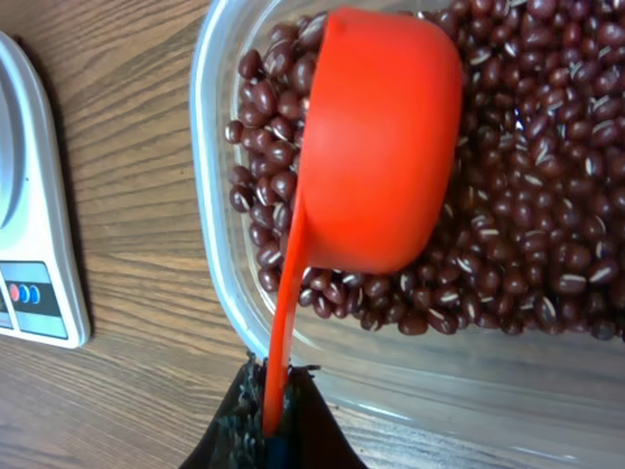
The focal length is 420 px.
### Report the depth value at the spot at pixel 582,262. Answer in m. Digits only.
0.107

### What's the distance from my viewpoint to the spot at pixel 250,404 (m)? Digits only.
0.072

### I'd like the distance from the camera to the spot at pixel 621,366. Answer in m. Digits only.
0.139

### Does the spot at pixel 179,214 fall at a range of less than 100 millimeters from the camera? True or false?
false

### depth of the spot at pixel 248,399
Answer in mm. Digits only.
74

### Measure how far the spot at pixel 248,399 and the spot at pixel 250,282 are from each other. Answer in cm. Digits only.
4.6

